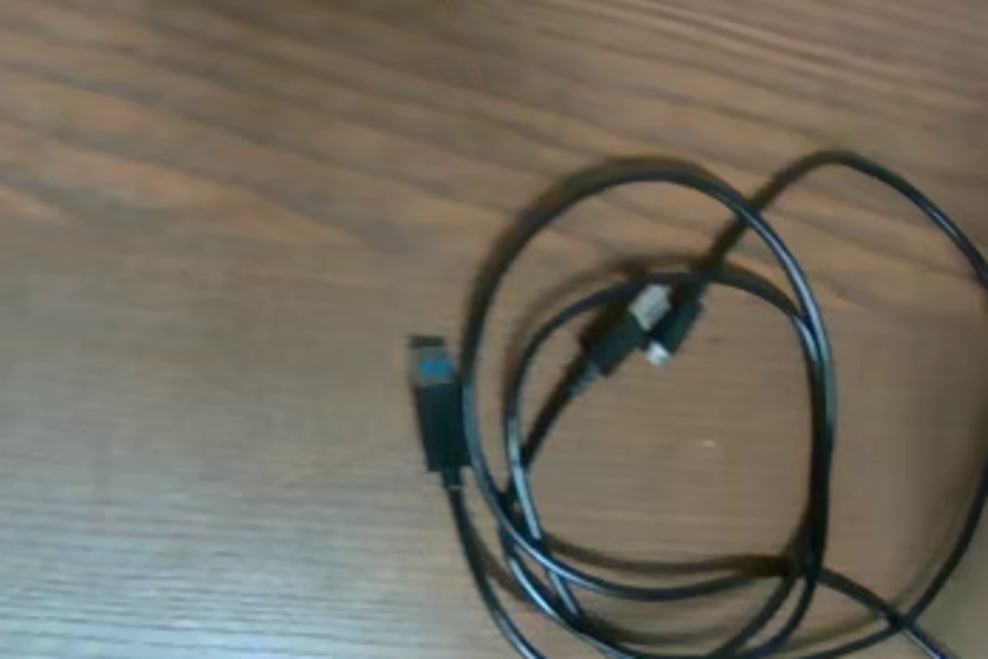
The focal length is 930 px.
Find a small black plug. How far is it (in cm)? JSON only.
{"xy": [432, 365], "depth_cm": 29.8}
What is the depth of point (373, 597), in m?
0.300
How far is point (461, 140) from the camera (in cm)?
29.5
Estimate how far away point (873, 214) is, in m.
0.336
